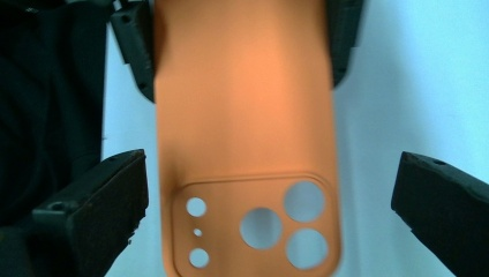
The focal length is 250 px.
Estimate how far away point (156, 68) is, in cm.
9.7
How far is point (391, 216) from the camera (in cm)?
16.8
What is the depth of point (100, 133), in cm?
24.1
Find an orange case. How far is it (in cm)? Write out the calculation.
Location: (243, 89)
Edges: (158, 142), (334, 133)
Span in pixels = √((334 − 158)² + (142 − 133)²) = 176 px
Actual span ≈ 6.7 cm
Distance = focal length × actual span ÷ span in pixels = 250 × 6.7 ÷ 176 = 9.5 cm
